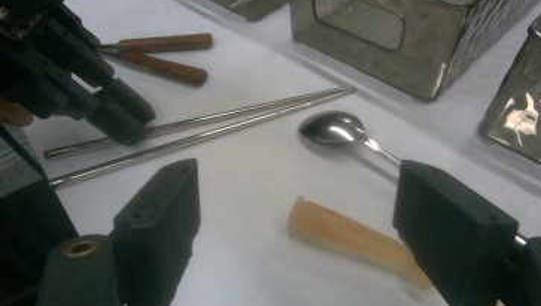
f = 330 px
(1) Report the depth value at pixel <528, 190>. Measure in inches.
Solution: 7.7 inches
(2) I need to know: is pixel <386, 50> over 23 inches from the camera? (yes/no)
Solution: No
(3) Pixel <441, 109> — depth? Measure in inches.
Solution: 9.6 inches
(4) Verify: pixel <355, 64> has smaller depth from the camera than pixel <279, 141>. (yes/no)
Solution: No
